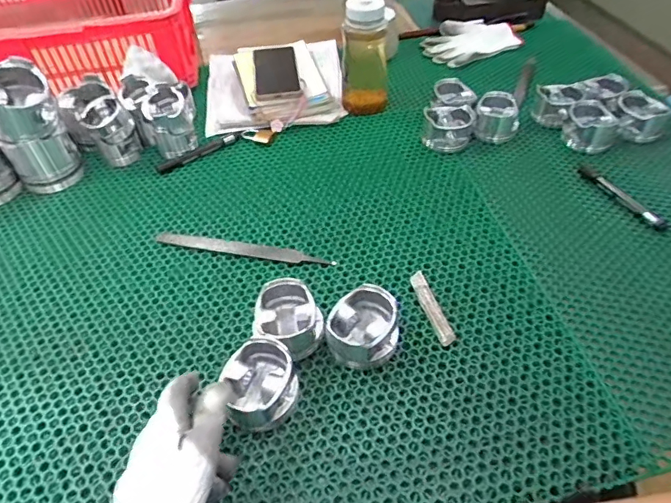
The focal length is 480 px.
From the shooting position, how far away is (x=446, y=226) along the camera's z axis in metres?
0.628

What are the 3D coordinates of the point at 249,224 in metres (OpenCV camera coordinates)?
(-0.116, -0.036, 0.651)

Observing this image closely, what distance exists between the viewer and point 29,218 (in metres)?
0.678

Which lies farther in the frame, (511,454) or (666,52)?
(666,52)

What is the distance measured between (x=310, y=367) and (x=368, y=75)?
1.679 ft

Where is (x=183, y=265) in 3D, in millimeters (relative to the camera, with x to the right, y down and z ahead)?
(-192, 18, 603)

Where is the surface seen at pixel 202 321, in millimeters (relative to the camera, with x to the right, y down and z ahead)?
(-151, 79, 543)

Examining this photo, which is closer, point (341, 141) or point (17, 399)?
point (17, 399)

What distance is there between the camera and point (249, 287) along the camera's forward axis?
1.887ft

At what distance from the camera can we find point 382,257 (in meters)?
0.597

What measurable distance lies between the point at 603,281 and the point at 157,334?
0.508m

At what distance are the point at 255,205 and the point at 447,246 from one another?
10.69 inches

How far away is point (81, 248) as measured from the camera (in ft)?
2.076

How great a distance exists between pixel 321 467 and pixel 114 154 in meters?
0.571

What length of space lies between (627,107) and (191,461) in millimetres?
749

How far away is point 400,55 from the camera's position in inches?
38.28

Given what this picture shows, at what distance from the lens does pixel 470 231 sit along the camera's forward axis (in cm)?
61.9

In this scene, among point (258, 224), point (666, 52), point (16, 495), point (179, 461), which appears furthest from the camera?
point (666, 52)

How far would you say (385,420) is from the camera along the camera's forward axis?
0.458 m

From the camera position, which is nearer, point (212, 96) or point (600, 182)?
point (600, 182)

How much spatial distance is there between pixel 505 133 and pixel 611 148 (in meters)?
0.151

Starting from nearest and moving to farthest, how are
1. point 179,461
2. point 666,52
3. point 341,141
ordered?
1. point 179,461
2. point 341,141
3. point 666,52

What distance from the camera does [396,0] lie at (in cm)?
123.5
